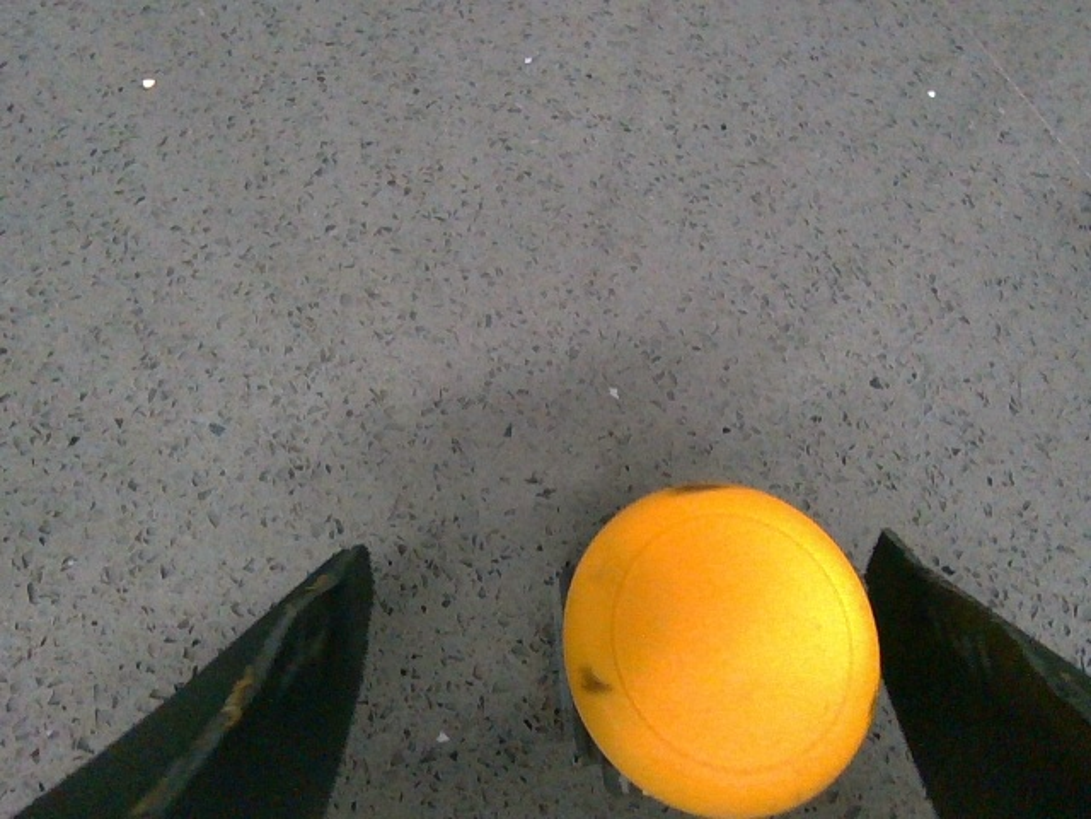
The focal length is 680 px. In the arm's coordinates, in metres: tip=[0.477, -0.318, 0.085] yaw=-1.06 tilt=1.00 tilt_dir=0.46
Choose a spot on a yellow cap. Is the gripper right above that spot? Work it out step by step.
Yellow cap: at (720, 645)
Where the gripper would land: (604, 562)
Gap right in the picture: about 0.009 m
Gap up in the picture: about -0.015 m
Picture right, in the arm's axes = (cos(yaw), sin(yaw)) = (cos(-1.06), sin(-1.06)) = (0.489, -0.872)
Picture up, in the arm's axes = (-sin(yaw), cos(yaw)) = (0.872, 0.489)
Move = gap right * picture right + gap up * picture up = 0.009 * (0.489, -0.872) + (-0.015) * (0.872, 0.489) = (-0.009, -0.015) m
Target = tip + move = (0.477, -0.318) + (-0.009, -0.015) = (0.468, -0.333) m
Distance to move = sqrt((-0.009)^2 + (-0.015)^2) = 0.017 m
Lined up (within 0.02 m)? 0.017 < 0.02, so yes
